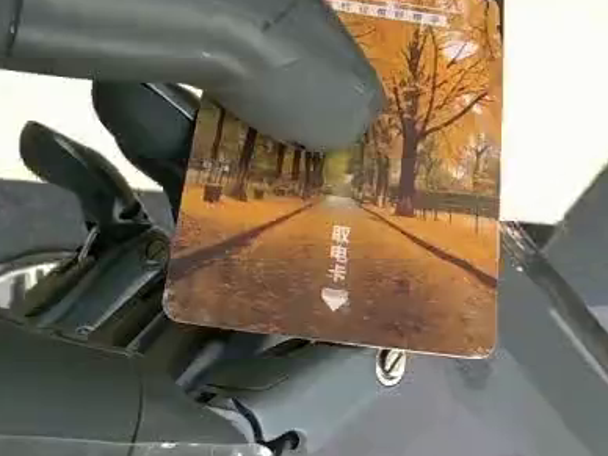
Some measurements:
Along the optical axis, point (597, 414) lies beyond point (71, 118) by 873 millimetres.
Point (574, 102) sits 470 millimetres from the camera.
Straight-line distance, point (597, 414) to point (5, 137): 1166 millimetres.
